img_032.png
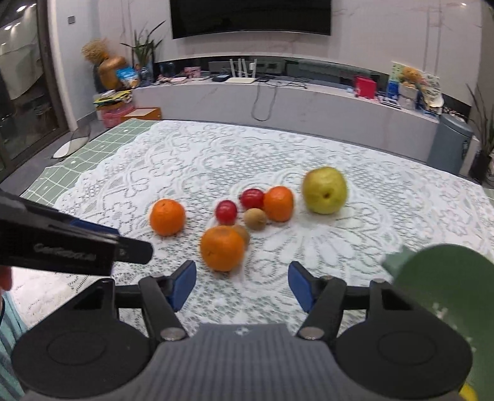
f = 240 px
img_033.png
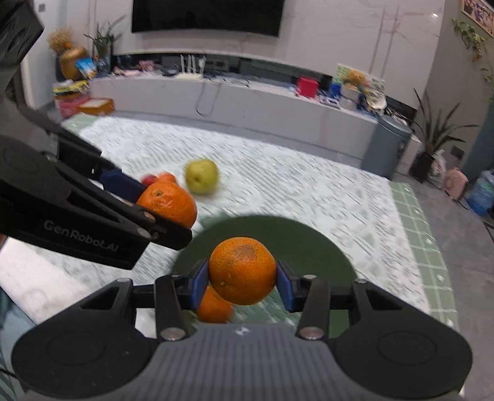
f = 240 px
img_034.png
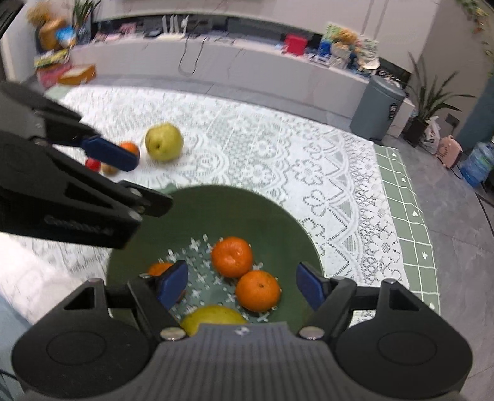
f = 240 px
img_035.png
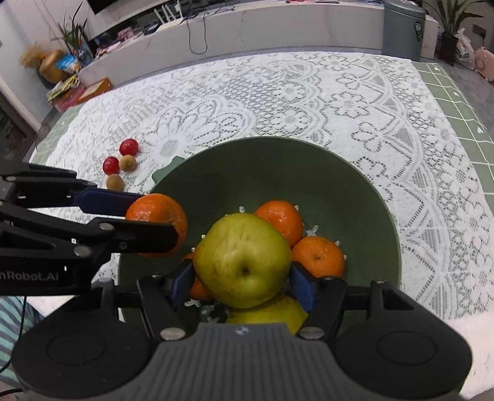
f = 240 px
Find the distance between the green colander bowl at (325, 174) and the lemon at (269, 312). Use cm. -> 11.3 cm
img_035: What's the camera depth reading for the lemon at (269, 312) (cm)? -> 14.5 cm
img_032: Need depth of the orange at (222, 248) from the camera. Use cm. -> 22.6 cm
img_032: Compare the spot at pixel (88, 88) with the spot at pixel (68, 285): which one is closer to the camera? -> the spot at pixel (68, 285)
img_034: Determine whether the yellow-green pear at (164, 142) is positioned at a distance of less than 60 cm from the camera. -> yes
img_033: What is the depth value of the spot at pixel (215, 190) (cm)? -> 43.8 cm
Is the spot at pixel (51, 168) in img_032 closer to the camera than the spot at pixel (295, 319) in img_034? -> no
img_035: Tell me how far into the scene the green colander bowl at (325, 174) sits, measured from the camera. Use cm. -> 18.1 cm
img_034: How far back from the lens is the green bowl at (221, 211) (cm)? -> 27.0 cm
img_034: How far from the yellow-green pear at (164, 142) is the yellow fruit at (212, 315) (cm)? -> 26.4 cm
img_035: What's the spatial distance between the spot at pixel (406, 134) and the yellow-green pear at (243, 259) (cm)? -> 28.8 cm
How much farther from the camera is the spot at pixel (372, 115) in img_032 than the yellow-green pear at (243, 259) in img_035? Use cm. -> 117.5 cm
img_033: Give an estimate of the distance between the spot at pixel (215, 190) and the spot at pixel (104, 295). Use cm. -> 36.9 cm
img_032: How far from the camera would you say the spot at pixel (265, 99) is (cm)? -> 149.5 cm
